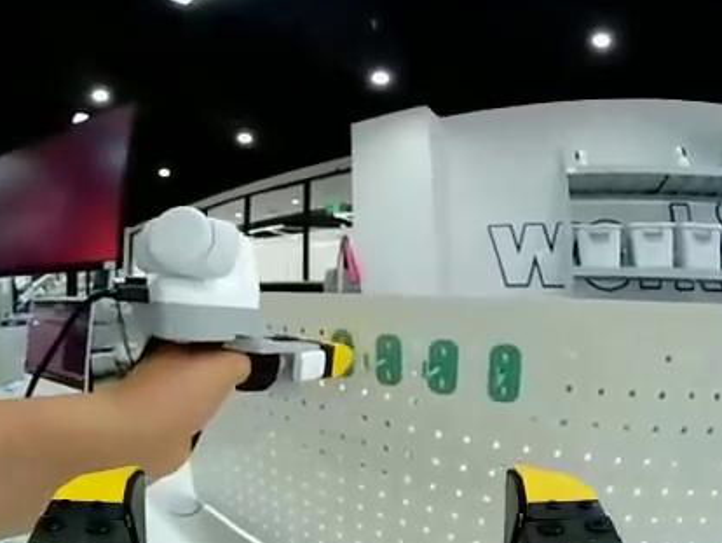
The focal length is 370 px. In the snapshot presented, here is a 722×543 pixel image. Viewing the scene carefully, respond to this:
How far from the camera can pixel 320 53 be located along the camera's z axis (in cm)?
269.0

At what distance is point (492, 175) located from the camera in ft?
8.644

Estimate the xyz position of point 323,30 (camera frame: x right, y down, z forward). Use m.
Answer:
(-0.236, -1.859, 2.392)

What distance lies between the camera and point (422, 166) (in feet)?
8.688

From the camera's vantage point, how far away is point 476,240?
269.1 centimetres

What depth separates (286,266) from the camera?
4383mm

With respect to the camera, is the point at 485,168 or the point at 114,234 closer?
the point at 114,234

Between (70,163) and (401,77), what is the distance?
3011 millimetres

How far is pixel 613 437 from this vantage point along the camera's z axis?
0.206 m

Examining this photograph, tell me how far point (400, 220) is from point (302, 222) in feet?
6.084

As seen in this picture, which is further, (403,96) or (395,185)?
(403,96)

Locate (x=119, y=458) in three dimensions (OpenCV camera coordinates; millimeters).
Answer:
(-118, 91, 136)

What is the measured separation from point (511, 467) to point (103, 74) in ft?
12.293

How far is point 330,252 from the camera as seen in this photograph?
13.241ft

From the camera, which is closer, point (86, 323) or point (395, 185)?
point (86, 323)

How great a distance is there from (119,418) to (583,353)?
293 mm

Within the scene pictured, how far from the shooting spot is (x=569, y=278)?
1752 mm
